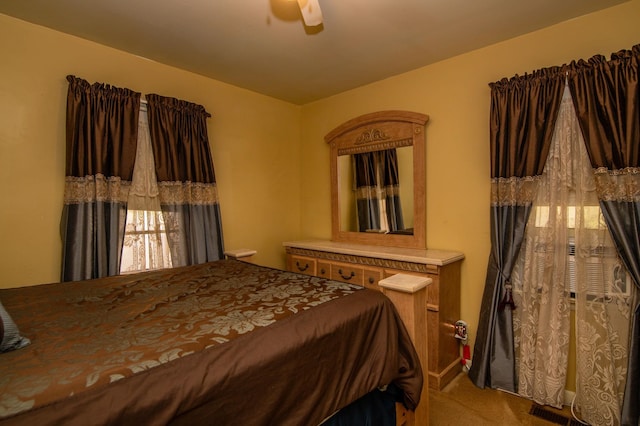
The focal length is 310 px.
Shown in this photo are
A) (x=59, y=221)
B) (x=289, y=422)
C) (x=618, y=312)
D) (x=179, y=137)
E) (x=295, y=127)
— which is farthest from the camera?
(x=295, y=127)

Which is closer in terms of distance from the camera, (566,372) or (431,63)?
(566,372)

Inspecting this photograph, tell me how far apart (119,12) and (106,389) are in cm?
212

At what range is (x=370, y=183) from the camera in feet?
9.96

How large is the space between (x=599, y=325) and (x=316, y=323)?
1.79 meters

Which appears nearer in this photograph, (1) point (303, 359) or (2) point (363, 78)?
(1) point (303, 359)

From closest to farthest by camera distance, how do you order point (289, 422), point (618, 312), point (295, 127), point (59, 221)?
point (289, 422), point (618, 312), point (59, 221), point (295, 127)

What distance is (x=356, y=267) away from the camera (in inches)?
104

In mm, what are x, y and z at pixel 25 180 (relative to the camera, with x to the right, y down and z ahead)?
(-1911, -211, 2018)

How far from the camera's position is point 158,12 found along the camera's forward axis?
190 cm

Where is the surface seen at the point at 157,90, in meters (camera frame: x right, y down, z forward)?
(-1.35, -1.02, 2.59)

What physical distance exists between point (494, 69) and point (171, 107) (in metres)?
2.55

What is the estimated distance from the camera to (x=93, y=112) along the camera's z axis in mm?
2176

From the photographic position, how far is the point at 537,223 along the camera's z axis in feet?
6.93

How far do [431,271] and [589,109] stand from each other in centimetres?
137

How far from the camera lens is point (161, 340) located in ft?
3.41

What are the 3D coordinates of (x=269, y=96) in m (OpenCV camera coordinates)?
(-0.56, -1.29, 3.44)

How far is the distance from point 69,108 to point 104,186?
1.82 ft

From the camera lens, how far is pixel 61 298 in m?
1.54

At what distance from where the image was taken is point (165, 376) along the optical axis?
0.86 metres

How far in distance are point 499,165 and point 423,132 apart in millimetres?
695

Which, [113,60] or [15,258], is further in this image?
[113,60]

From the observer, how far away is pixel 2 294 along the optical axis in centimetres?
160
